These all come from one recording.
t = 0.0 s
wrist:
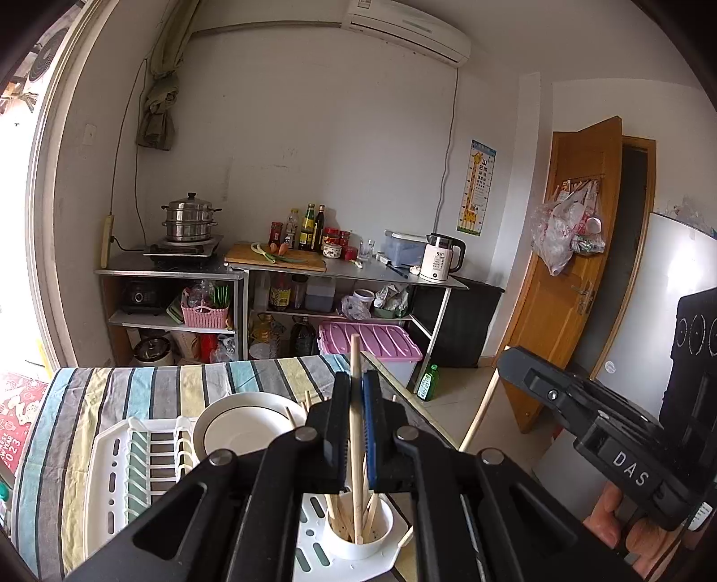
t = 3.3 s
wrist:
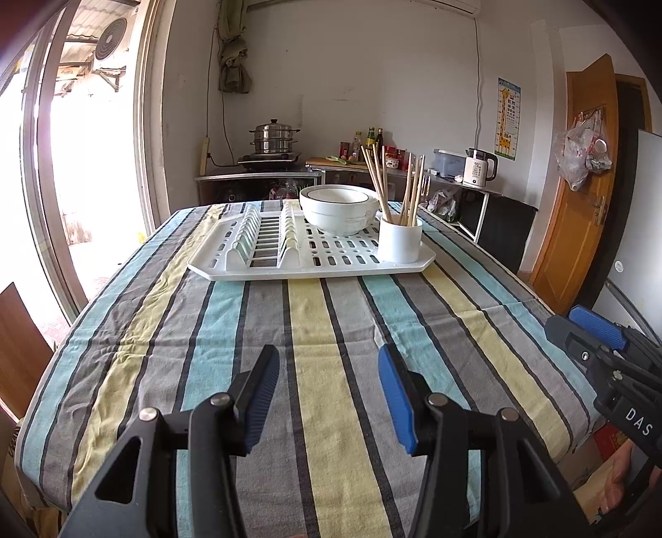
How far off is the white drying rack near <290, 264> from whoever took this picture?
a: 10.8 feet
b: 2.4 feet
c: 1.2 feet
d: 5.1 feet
c
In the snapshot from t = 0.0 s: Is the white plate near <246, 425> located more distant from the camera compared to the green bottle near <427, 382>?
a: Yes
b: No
b
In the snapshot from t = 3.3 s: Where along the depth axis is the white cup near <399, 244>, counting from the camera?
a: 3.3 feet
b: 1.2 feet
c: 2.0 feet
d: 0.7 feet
b
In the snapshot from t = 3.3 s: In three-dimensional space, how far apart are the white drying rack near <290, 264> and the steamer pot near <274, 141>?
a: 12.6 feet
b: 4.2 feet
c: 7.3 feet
b
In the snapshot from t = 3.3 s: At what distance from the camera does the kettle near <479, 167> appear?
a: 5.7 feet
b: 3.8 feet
b
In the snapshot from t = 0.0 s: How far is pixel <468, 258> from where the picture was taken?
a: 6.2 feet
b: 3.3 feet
a
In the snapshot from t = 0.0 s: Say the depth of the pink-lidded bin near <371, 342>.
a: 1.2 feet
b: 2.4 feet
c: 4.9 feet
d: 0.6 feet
c
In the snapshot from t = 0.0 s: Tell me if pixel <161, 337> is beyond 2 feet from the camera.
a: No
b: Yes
b
